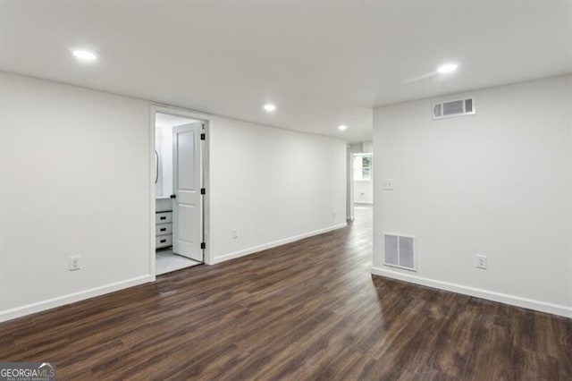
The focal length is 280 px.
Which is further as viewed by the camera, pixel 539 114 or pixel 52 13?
pixel 539 114

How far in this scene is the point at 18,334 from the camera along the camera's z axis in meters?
2.38

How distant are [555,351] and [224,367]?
2520 mm

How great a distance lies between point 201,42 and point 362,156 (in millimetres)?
11477

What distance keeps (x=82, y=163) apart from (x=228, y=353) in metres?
2.52

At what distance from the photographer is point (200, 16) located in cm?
174

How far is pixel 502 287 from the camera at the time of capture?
9.91ft

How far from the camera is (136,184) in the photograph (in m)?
3.48

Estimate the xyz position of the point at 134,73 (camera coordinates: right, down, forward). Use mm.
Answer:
(-1436, -1106, 2654)

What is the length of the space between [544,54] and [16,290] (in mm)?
5075

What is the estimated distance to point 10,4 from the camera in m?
1.62

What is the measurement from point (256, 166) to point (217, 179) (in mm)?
892

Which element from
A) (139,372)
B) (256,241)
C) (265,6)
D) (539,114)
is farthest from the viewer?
(256,241)

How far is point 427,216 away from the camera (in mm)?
3488

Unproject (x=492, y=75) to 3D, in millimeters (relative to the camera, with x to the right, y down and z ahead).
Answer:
(2002, -1111, 2709)

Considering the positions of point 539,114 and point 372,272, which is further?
point 372,272

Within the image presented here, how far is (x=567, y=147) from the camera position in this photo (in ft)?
8.82

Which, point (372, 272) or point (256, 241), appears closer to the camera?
point (372, 272)

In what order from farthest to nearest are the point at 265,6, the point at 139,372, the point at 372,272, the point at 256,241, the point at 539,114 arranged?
the point at 256,241 > the point at 372,272 > the point at 539,114 > the point at 139,372 > the point at 265,6

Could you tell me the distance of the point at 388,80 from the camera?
286 cm

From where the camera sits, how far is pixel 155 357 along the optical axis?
210 cm

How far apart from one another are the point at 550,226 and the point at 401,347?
2.00 m

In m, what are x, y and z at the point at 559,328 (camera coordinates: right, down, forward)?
(2.41, 1.22, 2.48)
